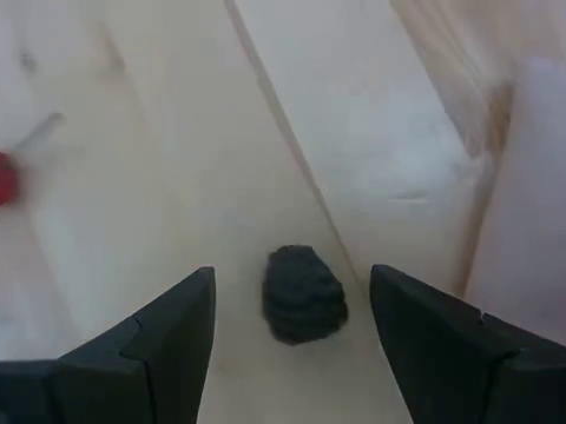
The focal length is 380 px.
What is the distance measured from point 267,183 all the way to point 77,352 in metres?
0.074

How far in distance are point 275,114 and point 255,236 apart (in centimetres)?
3.9

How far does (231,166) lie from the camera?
12.2 cm

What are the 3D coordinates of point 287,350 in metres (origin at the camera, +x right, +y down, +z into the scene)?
(0.001, 0.042, 0.116)

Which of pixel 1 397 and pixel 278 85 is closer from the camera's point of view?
pixel 1 397

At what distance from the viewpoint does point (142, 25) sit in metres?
0.128

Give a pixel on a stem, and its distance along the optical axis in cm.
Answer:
(39,131), 13.0 cm

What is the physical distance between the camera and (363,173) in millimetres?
118

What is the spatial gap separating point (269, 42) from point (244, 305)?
0.084m

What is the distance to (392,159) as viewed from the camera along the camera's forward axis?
0.384 ft

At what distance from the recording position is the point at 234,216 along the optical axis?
0.396 ft

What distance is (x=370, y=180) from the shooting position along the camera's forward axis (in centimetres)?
11.7

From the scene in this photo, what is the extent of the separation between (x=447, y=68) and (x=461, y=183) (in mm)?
34

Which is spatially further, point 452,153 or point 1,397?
point 452,153

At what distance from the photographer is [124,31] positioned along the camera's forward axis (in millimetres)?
129

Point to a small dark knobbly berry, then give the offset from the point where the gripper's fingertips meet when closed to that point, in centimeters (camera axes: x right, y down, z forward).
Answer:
[303,296], offset (0.3, 0.6, 0.5)

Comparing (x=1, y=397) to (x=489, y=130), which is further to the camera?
(x=489, y=130)

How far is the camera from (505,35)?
0.116 metres

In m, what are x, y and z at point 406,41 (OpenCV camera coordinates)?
(0.037, -0.052, 0.119)
